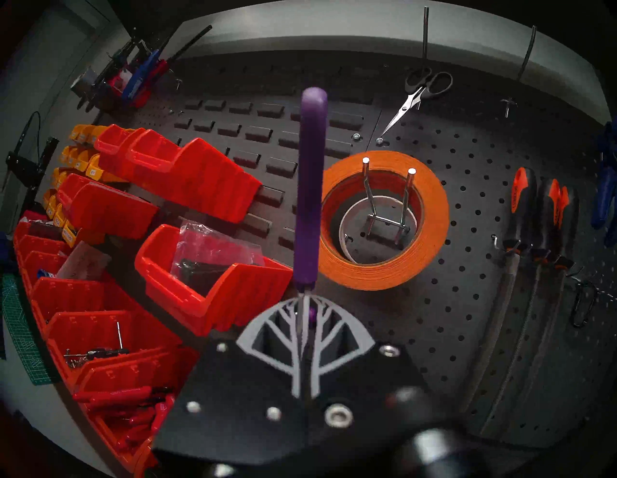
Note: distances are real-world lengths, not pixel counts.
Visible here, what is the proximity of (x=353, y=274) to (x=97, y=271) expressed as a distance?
50.4 cm

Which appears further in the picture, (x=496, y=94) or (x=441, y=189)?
(x=496, y=94)

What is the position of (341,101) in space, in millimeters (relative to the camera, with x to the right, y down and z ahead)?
(61, -223, 369)

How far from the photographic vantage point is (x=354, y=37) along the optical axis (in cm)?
53.8

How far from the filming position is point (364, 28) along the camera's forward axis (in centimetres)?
53.5

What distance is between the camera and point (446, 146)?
300mm

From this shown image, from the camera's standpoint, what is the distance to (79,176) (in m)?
0.353

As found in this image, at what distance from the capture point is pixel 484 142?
284mm

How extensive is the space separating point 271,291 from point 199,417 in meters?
0.227

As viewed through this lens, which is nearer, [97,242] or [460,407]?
[460,407]

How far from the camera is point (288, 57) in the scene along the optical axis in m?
0.432

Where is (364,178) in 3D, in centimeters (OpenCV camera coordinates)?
(4.9, -4.8, 19.1)

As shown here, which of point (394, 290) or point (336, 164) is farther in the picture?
point (394, 290)

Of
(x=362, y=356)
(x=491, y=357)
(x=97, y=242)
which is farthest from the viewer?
(x=97, y=242)

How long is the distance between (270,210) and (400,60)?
1.106ft

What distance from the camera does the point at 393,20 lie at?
1.684ft

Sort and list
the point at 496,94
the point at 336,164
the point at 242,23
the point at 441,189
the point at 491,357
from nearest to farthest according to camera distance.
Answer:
the point at 441,189
the point at 336,164
the point at 491,357
the point at 496,94
the point at 242,23

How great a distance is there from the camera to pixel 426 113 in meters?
0.319

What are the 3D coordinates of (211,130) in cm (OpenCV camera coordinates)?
(-18.7, -21.4, 45.3)

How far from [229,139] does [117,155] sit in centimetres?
20.3

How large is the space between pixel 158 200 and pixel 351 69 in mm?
444

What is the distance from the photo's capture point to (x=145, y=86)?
46.1cm

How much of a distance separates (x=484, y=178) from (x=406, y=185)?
19.0 cm
